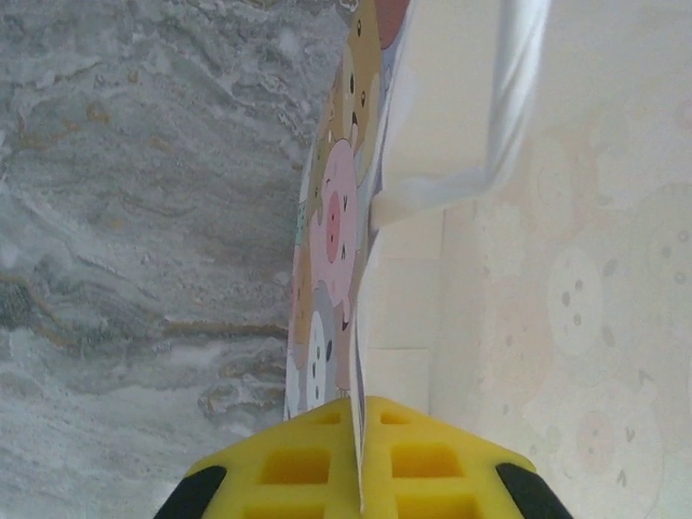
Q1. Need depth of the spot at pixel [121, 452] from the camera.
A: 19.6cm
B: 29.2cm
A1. B: 29.2cm

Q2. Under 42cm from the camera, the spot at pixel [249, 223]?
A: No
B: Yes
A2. B: Yes

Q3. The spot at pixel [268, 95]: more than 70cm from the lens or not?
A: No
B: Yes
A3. A: No

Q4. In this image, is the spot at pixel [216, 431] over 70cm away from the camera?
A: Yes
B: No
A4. B: No

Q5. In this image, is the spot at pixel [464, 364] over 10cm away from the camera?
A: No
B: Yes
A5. B: Yes

